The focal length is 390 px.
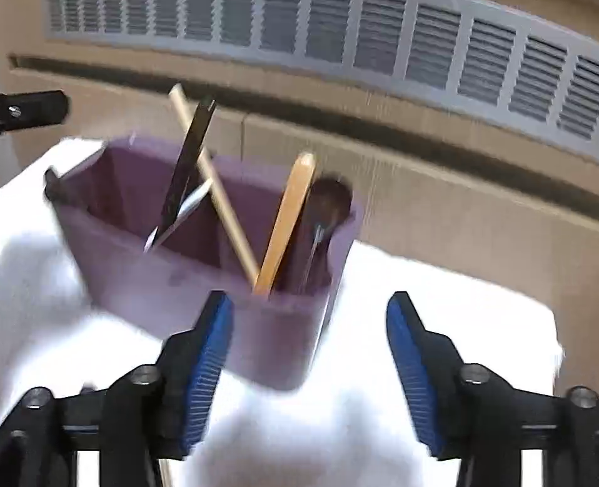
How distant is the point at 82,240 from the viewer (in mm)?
206

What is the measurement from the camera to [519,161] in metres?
0.239

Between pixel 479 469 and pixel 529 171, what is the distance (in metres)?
0.253

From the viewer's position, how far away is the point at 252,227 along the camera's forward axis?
0.806ft

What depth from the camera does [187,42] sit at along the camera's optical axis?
0.288 metres

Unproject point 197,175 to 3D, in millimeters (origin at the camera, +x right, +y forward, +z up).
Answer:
(-65, 236, 42)

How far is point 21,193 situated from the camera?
0.356m

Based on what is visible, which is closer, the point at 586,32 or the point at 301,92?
the point at 586,32

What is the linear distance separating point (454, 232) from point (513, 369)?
0.401ft

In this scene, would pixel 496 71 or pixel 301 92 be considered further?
pixel 301 92

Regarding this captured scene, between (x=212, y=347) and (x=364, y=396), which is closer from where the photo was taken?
(x=212, y=347)

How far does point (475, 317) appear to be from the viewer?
0.944ft

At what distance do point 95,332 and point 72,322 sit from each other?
0.074 ft

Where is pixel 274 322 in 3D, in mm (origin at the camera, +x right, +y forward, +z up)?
(-12, 180, -37)

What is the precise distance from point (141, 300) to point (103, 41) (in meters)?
0.284

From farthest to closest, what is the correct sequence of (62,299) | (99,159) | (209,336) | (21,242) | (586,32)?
1. (21,242)
2. (62,299)
3. (99,159)
4. (586,32)
5. (209,336)

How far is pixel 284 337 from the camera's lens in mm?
188

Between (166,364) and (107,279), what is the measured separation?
0.161 meters

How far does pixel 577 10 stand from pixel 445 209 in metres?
0.183

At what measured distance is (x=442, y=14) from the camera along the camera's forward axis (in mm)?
202

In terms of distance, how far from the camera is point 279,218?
0.222 metres

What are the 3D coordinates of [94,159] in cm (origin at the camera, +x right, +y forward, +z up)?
(-14.4, 23.8, 5.5)

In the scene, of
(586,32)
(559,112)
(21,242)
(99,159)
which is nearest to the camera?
(586,32)
